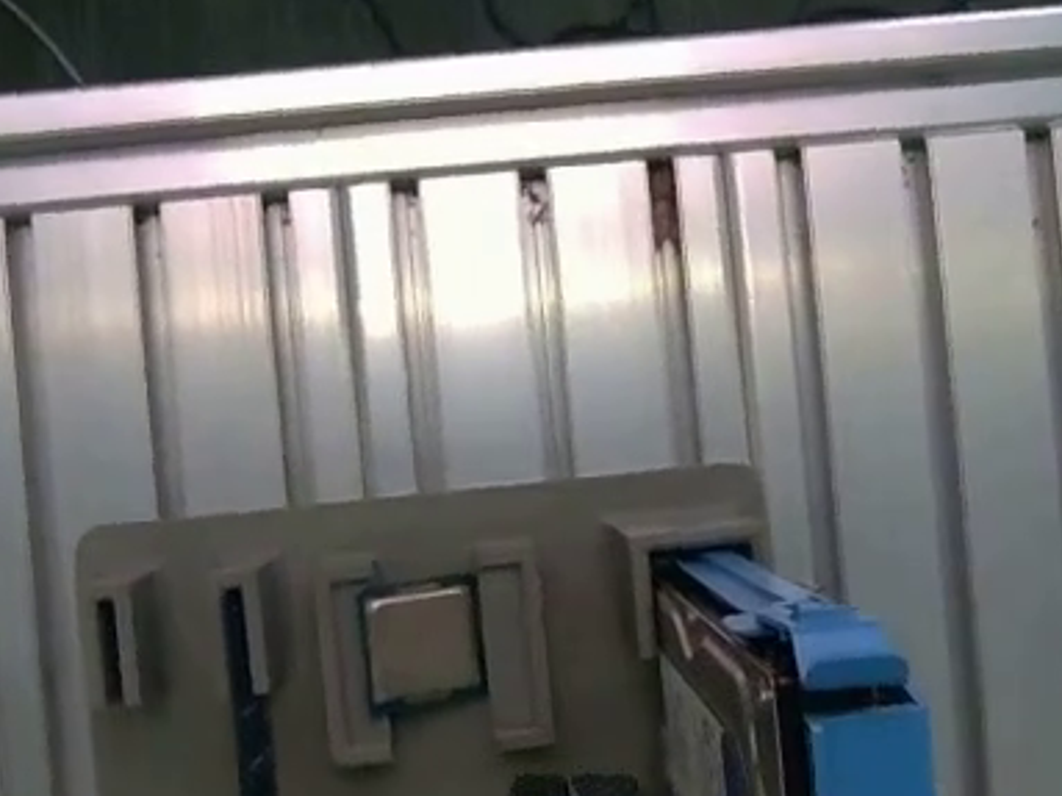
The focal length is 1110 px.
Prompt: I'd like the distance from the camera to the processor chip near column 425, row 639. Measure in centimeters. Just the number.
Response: 32.0

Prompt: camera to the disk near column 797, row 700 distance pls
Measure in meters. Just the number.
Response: 0.183

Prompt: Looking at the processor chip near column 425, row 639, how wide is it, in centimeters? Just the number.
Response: 3.2

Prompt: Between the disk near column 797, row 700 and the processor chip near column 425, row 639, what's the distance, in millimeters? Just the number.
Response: 156

